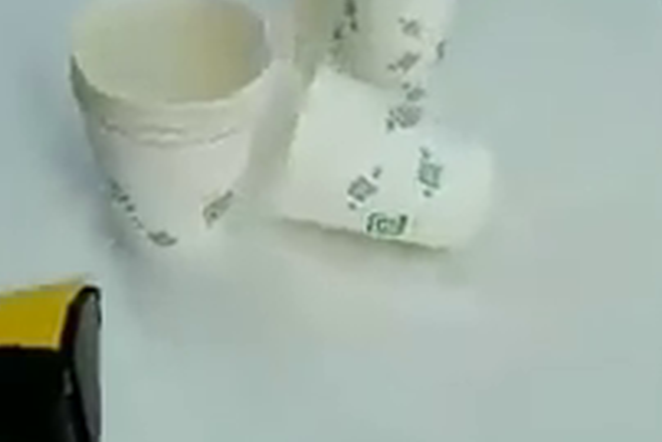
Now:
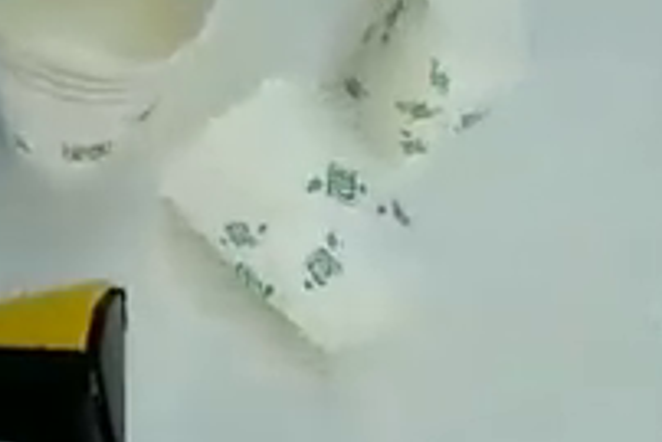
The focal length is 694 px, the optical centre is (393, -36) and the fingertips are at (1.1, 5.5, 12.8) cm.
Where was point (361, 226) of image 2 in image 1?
[437, 134]
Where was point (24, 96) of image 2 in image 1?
[170, 163]
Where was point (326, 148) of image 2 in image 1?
[380, 100]
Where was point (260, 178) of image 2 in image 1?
[351, 144]
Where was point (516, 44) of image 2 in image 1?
out of view
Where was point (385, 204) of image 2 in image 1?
[437, 118]
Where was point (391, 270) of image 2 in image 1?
[472, 152]
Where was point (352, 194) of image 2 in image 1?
[414, 120]
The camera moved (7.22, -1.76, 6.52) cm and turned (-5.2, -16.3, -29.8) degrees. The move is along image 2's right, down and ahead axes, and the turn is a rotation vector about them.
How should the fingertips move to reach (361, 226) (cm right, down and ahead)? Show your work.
Same point in image 1: (437, 134)
Lens distortion: large, but it has little effect on this depth
Corrected for the turn = (437, 134) rotated by (5.2, 16.3, 29.8) degrees = (553, 127)
Parallax in x = 553 − 361 = 192 px
Pixels from centre = 553 − 393 = 160 px
Depth = (focal length × move right − pixels from centre × move ahead) ÷ parallax = (694 × 7.22 − 160 × 6.52) ÷ 192 = (5010.68 − 1043.2) ÷ 192 = 3967.48 ÷ 192 = 20.7 cm
Right of the camera ≈ -1.0 cm
Down from the camera ≈ 8.2 cm
Offset = (right, down, depth) − fingertips = (-1.0, 8.2, 20.7) − (1.1, 5.5, 12.8) = (-2.1, 2.7, 7.9) cm
Would closing now pinch that exact spot? no
